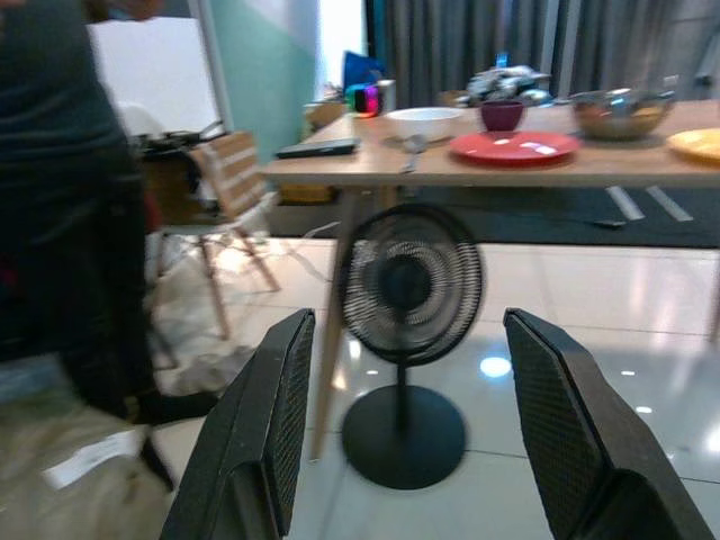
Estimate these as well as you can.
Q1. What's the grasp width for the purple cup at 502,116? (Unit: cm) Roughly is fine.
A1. Around 8 centimeters, I'd say.

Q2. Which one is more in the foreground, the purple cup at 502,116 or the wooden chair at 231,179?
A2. The nearer one is the purple cup.

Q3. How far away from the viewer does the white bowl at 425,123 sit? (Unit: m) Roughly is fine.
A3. That's 0.83 meters.

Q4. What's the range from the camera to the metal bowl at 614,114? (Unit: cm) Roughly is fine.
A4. 78 centimeters, roughly.

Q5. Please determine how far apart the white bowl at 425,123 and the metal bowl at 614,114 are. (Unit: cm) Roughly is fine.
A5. Approximately 32 centimeters.

